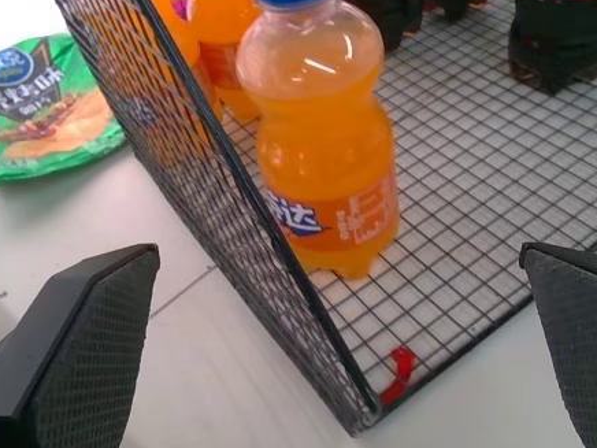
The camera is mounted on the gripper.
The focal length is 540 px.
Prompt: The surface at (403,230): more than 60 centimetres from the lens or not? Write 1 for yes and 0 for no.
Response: 0

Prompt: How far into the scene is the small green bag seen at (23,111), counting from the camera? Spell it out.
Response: forty-two centimetres

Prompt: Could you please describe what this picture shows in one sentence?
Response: Between two dark gripper fingers, a black wire mesh basket holds bottles of orange drink and some dark items, with a green snack bag lying on the pale surface beside it.

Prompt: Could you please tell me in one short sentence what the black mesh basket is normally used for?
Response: It is normally used for holding and storing items.

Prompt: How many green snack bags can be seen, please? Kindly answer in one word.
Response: One

